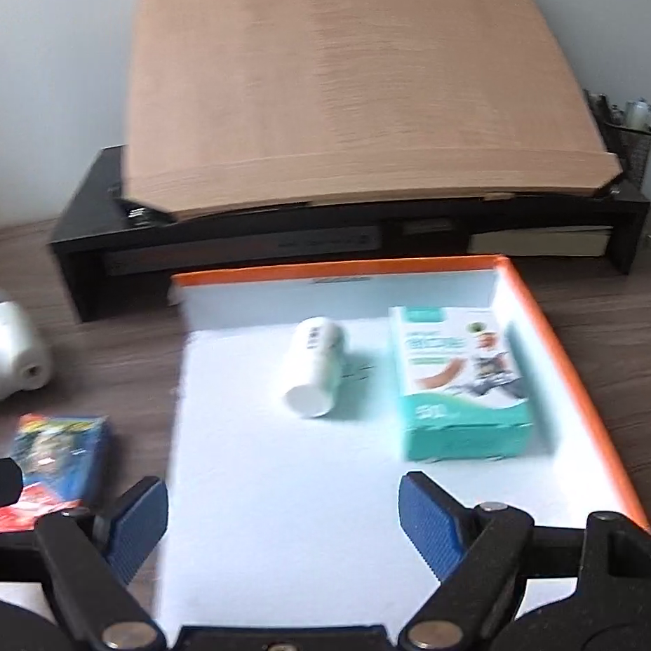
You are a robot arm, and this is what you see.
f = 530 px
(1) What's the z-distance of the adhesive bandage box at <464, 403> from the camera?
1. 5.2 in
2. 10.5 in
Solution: 2
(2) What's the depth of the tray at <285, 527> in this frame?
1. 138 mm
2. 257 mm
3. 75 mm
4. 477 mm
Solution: 2
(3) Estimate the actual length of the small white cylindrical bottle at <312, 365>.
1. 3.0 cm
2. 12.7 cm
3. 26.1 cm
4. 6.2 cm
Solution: 4
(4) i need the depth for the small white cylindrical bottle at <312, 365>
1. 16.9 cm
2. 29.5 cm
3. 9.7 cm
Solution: 2
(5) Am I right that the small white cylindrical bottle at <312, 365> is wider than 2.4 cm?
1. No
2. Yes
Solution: 2
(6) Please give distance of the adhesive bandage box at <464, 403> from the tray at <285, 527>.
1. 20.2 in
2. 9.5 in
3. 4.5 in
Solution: 3
